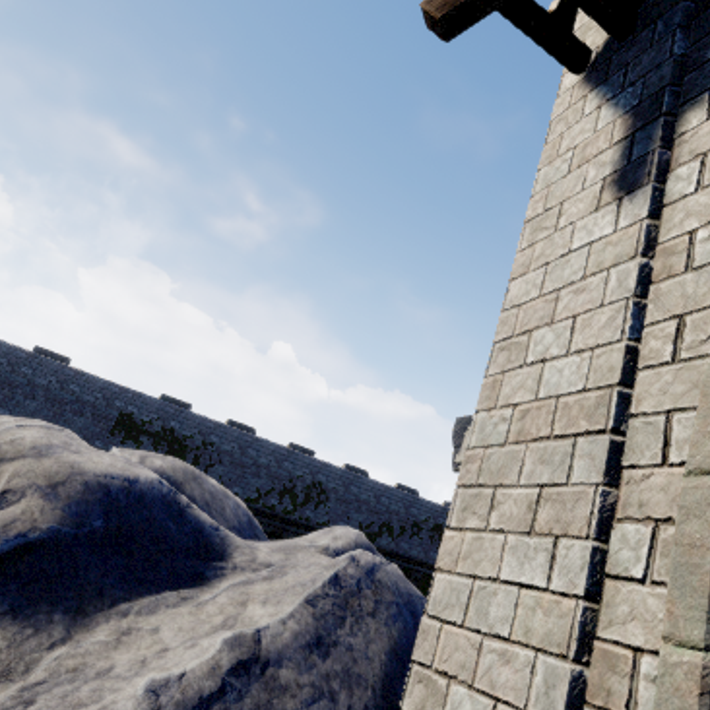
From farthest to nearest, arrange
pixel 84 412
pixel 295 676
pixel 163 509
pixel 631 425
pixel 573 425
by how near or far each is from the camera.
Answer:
pixel 84 412 > pixel 163 509 > pixel 295 676 > pixel 573 425 > pixel 631 425

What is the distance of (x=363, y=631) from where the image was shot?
401 centimetres

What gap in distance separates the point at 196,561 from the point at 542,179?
3.36 metres

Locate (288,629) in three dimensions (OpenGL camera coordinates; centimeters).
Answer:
(-35, -155, -361)

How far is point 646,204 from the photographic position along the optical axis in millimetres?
2403

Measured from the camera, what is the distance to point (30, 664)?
3.05 m

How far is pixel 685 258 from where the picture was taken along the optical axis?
214 centimetres

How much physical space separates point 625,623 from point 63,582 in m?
2.91

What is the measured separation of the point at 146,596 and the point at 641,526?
2.95m

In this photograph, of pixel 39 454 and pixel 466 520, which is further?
pixel 39 454

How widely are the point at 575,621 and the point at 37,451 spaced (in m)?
3.44

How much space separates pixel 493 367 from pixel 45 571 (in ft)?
8.40

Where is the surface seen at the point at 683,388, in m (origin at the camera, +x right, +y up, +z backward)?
(1.09, -0.11, -1.91)

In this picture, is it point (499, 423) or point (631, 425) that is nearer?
point (631, 425)

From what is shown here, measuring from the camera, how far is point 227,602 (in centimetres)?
385

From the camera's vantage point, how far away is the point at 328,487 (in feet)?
84.5

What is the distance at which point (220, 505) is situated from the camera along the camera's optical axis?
19.5 feet

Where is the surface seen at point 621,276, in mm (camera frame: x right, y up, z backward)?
(1082, 317, -2363)

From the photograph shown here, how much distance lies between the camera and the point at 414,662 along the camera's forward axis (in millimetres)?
2569

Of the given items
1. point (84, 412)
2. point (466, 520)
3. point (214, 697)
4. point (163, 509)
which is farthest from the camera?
point (84, 412)

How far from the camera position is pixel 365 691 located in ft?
11.8

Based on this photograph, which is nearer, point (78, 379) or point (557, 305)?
point (557, 305)

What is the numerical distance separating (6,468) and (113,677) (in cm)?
151
